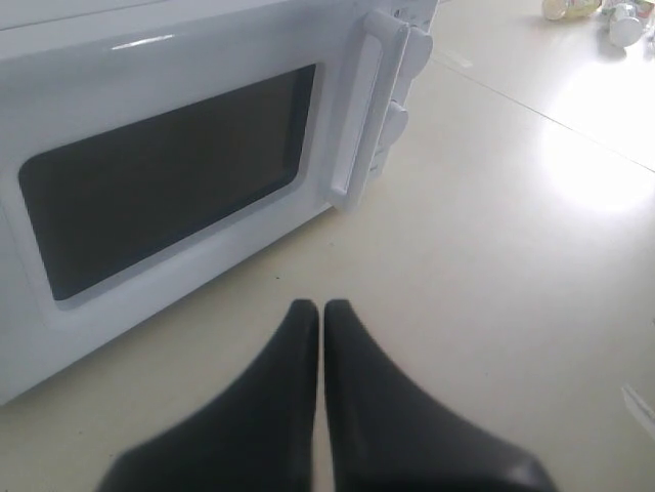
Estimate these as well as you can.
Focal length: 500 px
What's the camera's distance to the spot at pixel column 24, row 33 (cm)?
24.3 centimetres from the camera.

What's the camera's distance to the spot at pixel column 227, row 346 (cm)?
42.5 centimetres from the camera.

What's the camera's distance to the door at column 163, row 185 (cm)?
35.1 centimetres from the camera.

